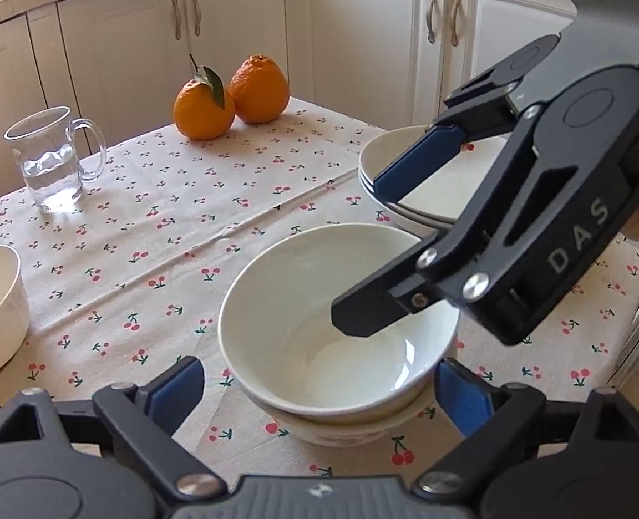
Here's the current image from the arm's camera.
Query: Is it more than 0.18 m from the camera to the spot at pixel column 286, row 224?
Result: yep
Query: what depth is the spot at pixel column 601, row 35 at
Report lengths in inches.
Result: about 4.0 in
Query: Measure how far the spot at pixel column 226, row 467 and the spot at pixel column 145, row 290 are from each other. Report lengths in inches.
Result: about 6.1 in
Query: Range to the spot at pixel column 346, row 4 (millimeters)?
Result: about 1055 mm
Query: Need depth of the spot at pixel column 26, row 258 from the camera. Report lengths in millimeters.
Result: about 322 mm
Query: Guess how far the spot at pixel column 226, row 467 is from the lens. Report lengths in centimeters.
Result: about 18.9 cm
